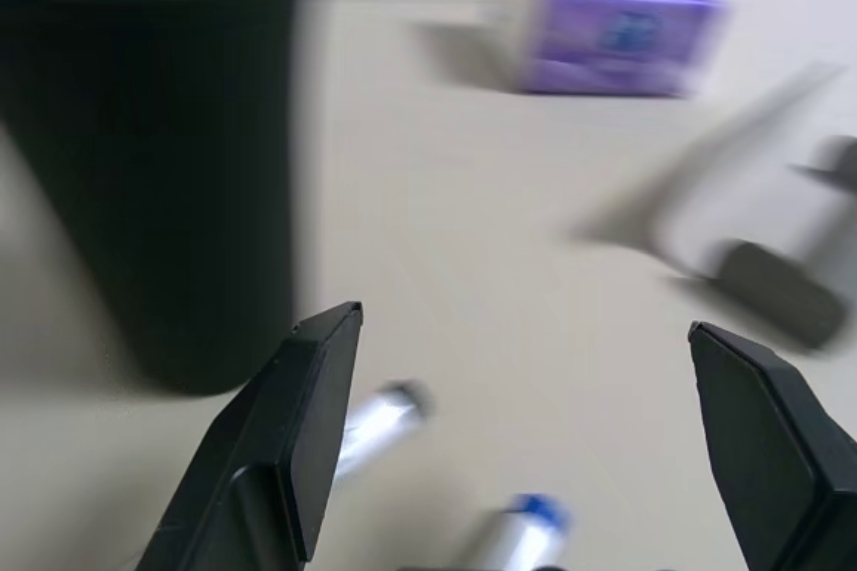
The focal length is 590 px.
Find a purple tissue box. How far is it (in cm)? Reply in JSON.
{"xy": [590, 20], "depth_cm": 33.0}
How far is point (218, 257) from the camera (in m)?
0.148
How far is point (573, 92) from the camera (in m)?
0.364
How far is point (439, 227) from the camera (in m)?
0.267
